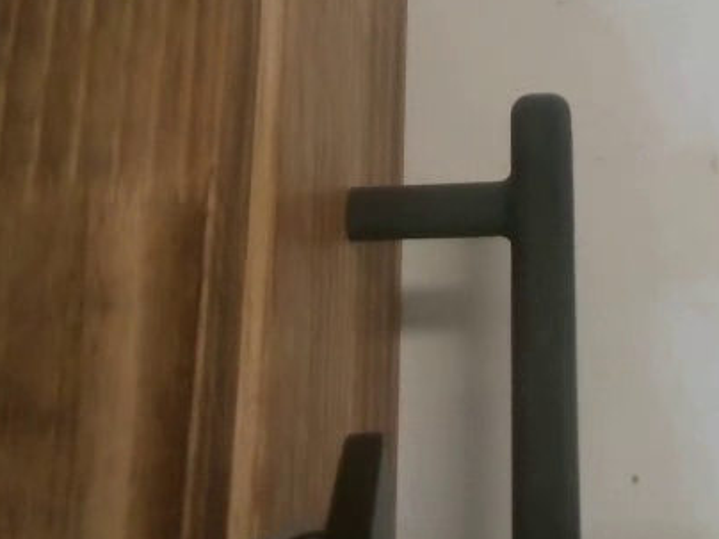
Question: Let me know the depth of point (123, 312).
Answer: Maybe 0.19 m.

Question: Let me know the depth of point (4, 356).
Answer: Maybe 0.20 m.

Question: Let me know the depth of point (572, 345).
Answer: Maybe 0.24 m.

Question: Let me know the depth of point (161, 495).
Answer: Maybe 0.18 m.

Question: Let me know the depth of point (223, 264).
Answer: Maybe 0.20 m.

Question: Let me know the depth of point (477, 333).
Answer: Maybe 0.32 m.

